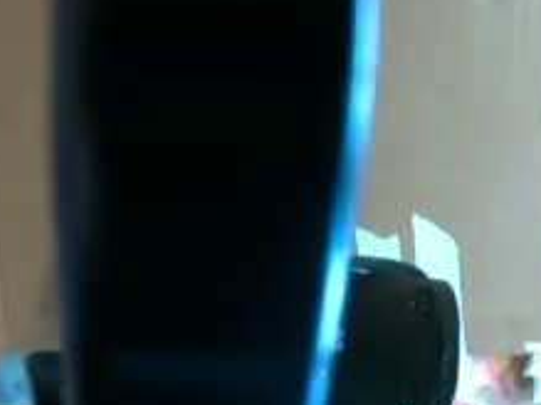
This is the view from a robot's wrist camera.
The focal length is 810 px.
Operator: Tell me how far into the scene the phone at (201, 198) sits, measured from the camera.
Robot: 4.4 centimetres
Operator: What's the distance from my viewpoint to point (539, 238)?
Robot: 102.4 centimetres
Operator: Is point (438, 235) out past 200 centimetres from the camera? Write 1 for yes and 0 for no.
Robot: 0
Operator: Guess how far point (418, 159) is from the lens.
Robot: 99.1 centimetres
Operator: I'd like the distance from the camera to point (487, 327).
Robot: 105.2 centimetres
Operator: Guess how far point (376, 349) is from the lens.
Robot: 27.4 centimetres
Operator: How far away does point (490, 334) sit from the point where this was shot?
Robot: 105.4 centimetres
